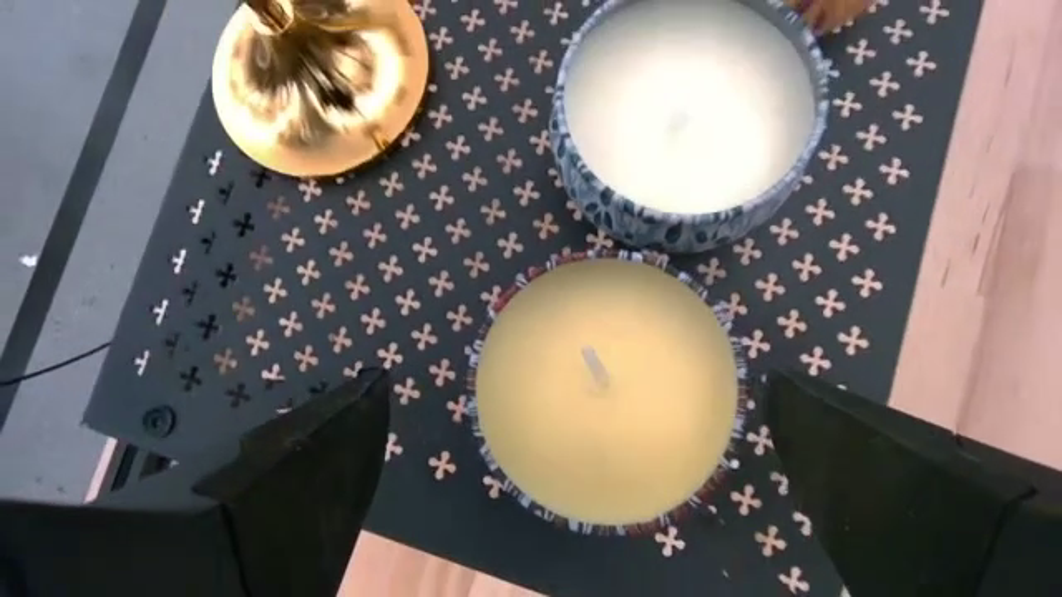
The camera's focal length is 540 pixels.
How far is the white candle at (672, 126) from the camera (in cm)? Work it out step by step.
Actual size ≈ 5.9 cm
Opposite edges: (553, 126), (825, 126)
Size in pixels = 825 − 553 = 272 px
Distance from the camera = focal length × actual size ÷ size in pixels = 540 × 5.9 ÷ 272 = 11.7 cm
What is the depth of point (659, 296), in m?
0.114
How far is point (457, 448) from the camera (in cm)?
14.8
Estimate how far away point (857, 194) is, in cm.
14.6
